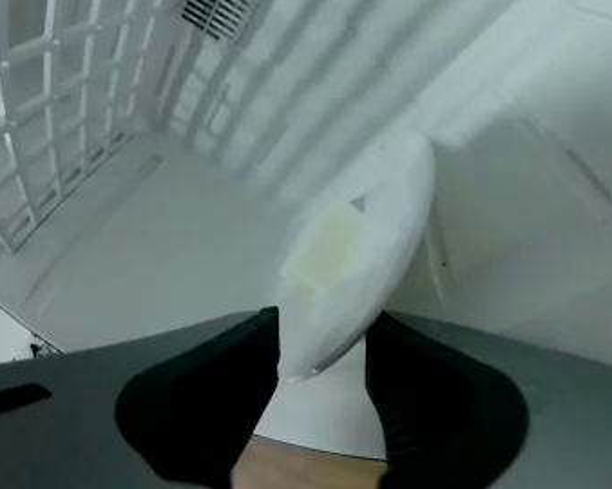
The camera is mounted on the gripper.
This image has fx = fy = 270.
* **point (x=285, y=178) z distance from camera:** 26.0 centimetres
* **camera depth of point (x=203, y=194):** 26.0 centimetres
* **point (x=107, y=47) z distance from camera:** 20.2 centimetres
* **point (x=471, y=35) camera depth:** 12.4 centimetres
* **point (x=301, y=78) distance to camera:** 18.1 centimetres
